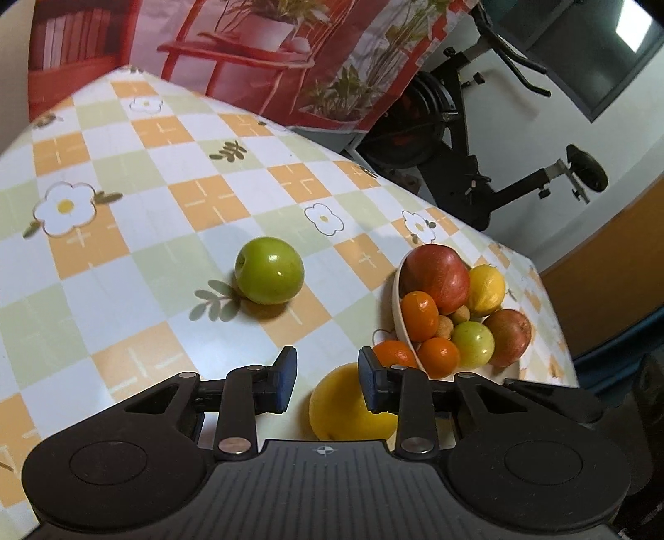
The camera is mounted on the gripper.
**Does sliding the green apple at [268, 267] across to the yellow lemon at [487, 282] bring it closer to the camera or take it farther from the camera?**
farther

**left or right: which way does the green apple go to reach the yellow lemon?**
right

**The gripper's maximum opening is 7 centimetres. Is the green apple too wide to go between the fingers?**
nope

